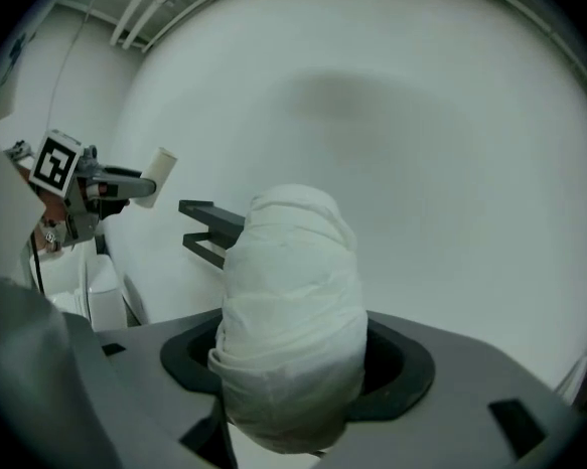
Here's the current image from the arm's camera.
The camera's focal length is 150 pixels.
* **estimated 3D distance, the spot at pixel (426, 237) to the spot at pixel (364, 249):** 0.10 metres
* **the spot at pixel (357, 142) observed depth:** 0.22 metres
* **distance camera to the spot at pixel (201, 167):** 0.33 metres
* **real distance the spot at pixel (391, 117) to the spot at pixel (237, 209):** 0.34 metres
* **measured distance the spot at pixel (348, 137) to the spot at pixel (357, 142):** 0.02 metres
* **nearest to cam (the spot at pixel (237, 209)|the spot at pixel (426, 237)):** The spot at pixel (426, 237)
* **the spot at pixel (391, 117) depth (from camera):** 0.19 metres
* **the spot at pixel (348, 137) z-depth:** 0.22 metres
